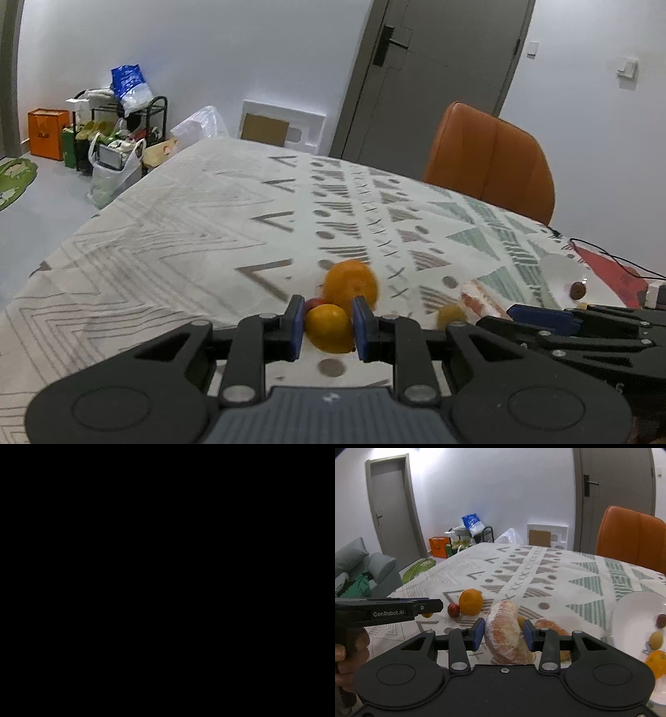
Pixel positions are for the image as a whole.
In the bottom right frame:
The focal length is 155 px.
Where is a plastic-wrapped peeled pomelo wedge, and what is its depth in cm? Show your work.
Location: (505, 635)
Opposite edges: (485, 644), (521, 630)
Size in pixels = sqrt((521 - 485)^2 + (644 - 630)^2) = 39 px
Real size: about 3.0 cm
Distance from the camera = focal length * real size / size in pixels = 155 * 3.0 / 39 = 11.9 cm
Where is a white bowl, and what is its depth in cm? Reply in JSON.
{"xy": [629, 611], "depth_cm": 18.2}
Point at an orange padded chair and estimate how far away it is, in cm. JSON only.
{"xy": [633, 539], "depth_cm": 48.4}
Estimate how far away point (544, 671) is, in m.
0.05
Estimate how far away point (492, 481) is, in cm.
153.1
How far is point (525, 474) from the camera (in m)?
1.33
